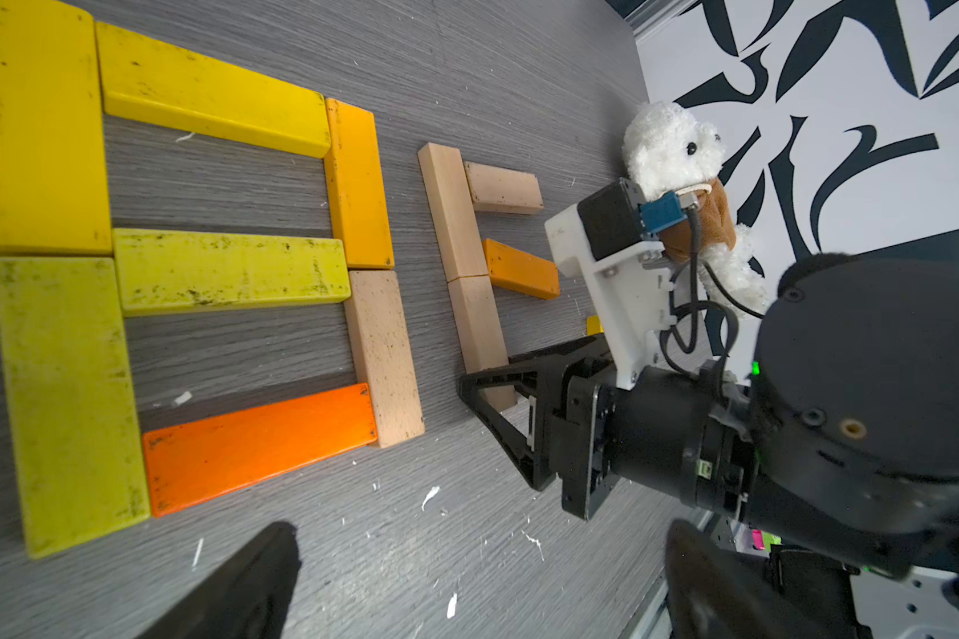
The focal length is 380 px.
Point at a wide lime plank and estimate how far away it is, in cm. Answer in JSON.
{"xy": [68, 402], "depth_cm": 12.6}
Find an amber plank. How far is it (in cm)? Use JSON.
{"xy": [357, 184], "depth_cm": 21.6}
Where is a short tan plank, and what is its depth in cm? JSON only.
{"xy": [503, 187], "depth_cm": 31.0}
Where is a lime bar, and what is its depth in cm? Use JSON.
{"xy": [231, 269], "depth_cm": 16.5}
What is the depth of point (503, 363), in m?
0.270
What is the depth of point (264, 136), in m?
0.190
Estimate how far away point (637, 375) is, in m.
0.185
